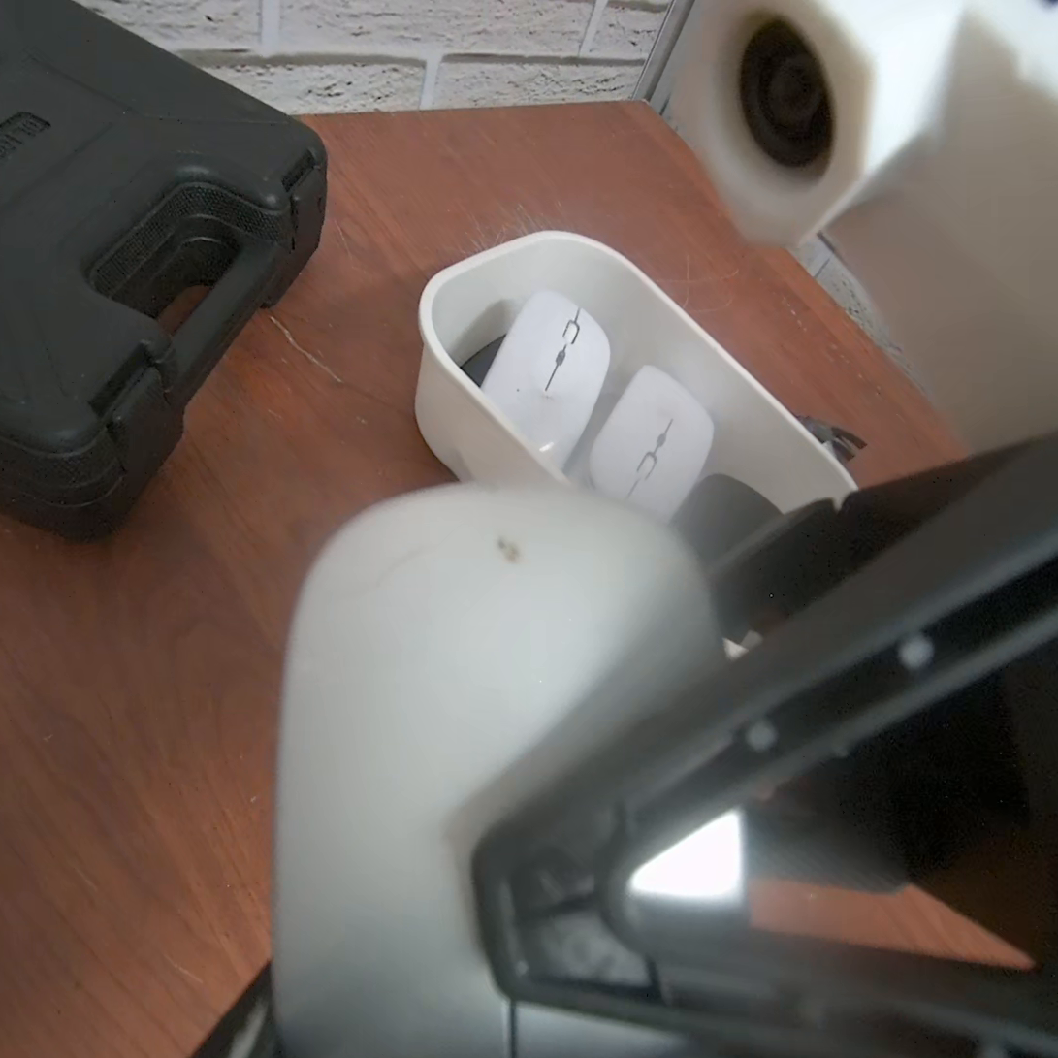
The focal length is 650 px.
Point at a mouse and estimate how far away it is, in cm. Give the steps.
Pixel: (547, 373)
Edge pixels: (499, 348), (596, 400)
Apparent size = √((596 − 499)² + (400 − 348)²) = 110 px
Actual size ≈ 5.6 cm
Distance from the camera = focal length × actual size / apparent size = 650 × 5.6 / 110 = 33.1 cm
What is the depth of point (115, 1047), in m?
0.201
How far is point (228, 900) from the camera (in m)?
0.228
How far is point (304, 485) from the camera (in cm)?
31.5
